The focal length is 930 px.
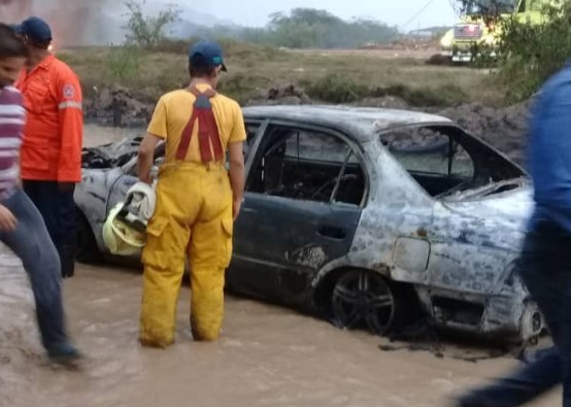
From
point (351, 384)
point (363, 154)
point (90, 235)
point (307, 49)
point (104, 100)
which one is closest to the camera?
point (351, 384)

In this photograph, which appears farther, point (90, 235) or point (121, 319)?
point (90, 235)

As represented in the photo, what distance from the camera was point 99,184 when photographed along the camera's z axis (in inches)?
283

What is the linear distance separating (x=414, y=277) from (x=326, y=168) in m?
1.65

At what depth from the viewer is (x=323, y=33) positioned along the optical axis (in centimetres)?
3304

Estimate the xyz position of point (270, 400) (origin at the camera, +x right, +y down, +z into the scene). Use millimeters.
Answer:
(-77, 1018, 4750)

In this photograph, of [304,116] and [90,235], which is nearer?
[304,116]

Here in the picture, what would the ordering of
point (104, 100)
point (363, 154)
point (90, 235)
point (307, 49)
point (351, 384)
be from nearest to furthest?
point (351, 384) < point (363, 154) < point (90, 235) < point (104, 100) < point (307, 49)

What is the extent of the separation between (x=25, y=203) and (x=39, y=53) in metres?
1.78

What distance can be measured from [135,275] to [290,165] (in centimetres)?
156

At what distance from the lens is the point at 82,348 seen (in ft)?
17.9

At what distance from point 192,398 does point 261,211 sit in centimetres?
181

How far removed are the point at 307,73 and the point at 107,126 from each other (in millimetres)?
6649

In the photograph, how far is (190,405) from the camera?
182 inches

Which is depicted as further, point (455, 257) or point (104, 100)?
point (104, 100)

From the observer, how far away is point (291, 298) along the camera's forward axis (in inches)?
243

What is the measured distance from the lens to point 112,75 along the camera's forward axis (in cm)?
2570

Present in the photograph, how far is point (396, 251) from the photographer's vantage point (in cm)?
553

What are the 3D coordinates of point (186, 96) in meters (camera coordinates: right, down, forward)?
(-0.56, -0.60, 5.25)

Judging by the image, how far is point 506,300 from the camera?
17.1 ft

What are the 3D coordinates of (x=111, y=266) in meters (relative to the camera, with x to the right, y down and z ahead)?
(-1.42, 0.52, 7.57)

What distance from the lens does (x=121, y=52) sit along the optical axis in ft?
85.9

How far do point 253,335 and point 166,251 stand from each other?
0.90 metres
